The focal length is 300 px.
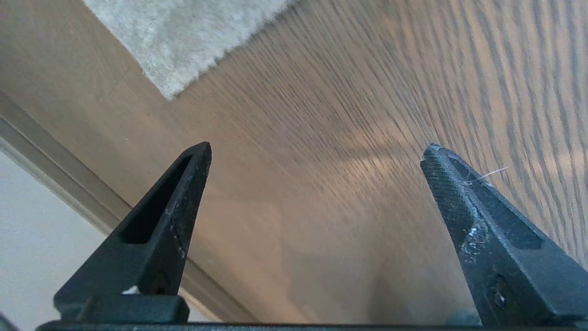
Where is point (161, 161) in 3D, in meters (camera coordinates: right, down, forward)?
(-0.198, -0.012, 0.439)

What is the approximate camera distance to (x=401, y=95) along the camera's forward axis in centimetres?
20.1

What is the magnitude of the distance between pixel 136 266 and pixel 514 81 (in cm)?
20.1

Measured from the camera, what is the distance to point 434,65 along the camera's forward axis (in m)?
0.178

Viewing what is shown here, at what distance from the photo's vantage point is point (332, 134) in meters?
0.253

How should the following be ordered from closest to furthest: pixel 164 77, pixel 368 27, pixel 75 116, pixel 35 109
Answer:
pixel 368 27 < pixel 164 77 < pixel 75 116 < pixel 35 109

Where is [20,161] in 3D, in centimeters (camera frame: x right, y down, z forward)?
(-49.4, -1.6, 53.2)

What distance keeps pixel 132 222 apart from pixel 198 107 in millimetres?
249

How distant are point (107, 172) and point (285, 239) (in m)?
0.385

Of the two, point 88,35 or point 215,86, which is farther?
point 88,35

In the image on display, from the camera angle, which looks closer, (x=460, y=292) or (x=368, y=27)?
(x=368, y=27)

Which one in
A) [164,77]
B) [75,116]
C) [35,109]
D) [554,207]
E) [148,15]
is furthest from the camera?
[35,109]

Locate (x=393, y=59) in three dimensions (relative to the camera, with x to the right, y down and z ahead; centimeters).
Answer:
(6.3, -7.0, 18.7)

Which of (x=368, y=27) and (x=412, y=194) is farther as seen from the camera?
(x=412, y=194)

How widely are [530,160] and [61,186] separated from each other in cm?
70.9

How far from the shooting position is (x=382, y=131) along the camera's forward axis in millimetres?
227

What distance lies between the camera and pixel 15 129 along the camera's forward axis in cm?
53.0

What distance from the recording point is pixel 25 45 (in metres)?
0.390

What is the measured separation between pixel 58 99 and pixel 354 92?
0.473 metres

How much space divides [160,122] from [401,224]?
1.001ft

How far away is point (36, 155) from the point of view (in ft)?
1.788

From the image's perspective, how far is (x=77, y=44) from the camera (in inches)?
13.21

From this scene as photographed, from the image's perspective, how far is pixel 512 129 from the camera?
0.182 meters
